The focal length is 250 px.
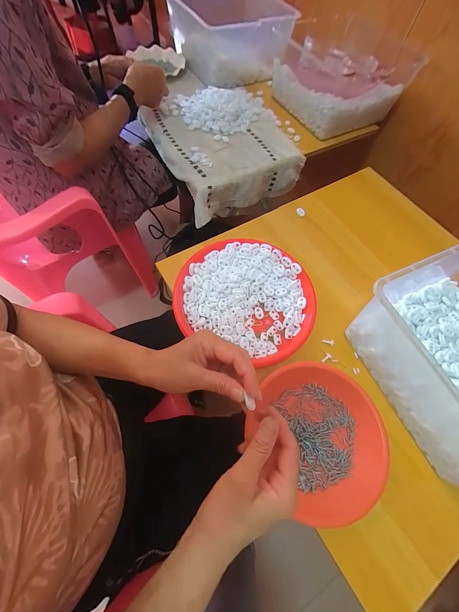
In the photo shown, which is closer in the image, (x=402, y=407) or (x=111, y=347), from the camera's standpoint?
(x=111, y=347)

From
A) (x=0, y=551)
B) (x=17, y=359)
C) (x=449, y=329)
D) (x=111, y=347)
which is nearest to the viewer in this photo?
(x=0, y=551)

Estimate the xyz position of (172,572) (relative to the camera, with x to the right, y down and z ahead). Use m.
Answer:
(-0.049, 0.231, 0.213)

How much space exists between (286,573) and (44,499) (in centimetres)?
73.5

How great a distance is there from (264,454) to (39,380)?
0.244m

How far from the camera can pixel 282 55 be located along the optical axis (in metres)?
0.644

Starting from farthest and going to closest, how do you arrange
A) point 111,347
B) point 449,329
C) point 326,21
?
point 326,21, point 449,329, point 111,347

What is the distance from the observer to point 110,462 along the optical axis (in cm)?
30.7

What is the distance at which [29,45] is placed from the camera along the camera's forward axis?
0.345 m

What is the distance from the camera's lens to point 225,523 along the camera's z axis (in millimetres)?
204

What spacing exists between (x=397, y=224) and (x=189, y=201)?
2.153 ft

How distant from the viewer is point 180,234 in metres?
0.807

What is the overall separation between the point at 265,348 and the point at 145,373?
7.84 inches

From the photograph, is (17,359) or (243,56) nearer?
(17,359)

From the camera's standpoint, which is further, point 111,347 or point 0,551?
point 111,347

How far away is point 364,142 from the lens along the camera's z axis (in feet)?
2.441

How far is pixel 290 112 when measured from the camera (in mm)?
657

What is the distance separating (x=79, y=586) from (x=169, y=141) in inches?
31.35

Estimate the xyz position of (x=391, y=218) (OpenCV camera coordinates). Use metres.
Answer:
(0.374, -0.202, 0.569)

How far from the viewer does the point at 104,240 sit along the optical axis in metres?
0.669

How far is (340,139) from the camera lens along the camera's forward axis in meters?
0.648

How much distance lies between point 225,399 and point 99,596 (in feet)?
1.426

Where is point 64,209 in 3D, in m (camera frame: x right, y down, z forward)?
(-0.354, -0.206, 0.527)
